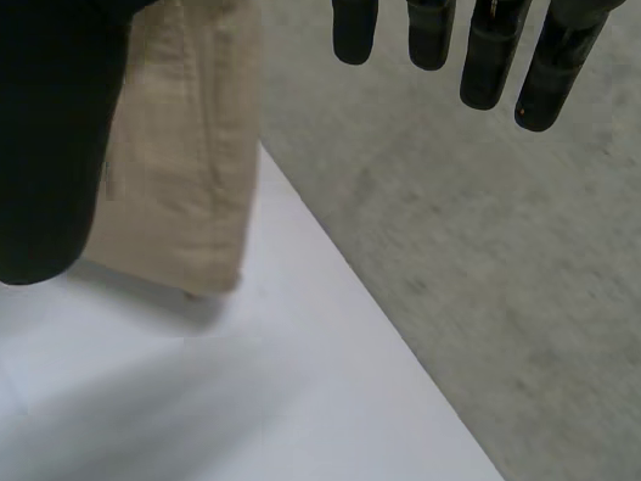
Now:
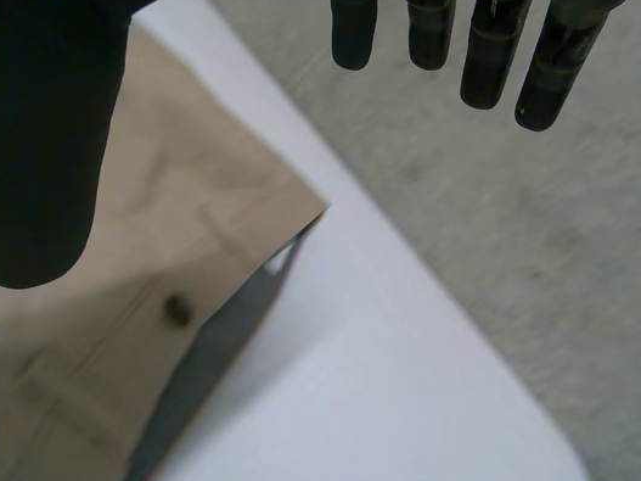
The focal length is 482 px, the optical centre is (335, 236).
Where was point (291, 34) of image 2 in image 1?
[320, 164]
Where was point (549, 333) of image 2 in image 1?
[532, 439]
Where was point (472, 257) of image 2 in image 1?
[466, 365]
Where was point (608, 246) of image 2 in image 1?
[582, 367]
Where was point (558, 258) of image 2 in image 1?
[540, 373]
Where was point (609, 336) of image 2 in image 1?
[586, 447]
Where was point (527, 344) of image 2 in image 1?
[513, 447]
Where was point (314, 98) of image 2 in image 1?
[336, 217]
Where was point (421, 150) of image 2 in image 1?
[424, 269]
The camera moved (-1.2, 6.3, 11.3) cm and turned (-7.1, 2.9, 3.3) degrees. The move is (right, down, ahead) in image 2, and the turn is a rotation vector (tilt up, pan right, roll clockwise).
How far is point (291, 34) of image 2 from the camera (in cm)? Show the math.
Match in image 1: (320, 164)
Lens distortion: small
Without the rotation = (320, 164) rotated by (7.1, -2.9, -3.3) degrees = (289, 103)
Shift in y = 103 − 34 = 69 px
Pixels from centre = 103 − 236 = -133 px
Depth = (focal length × move down − pixels from centre × move ahead) ÷ shift = (482 × 6.3 − (-133) × 11.3) ÷ 69 = (3036.6 − (-1502.9)) ÷ 69 = 4539.5 ÷ 69 = 65.8 cm
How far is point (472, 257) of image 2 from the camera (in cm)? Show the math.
Match in image 1: (466, 365)
Lens distortion: small
Without the rotation = (466, 365) rotated by (7.1, -2.9, -3.3) degrees = (443, 295)
Shift in y = 295 − 257 = 38 px
Pixels from centre = 295 − 236 = 59 px
Depth = (focal length × move down − pixels from centre × move ahead) ÷ shift = (482 × 6.3 − 59 × 11.3) ÷ 38 = (3036.6 − 666.7) ÷ 38 = 2369.9 ÷ 38 = 62.4 cm
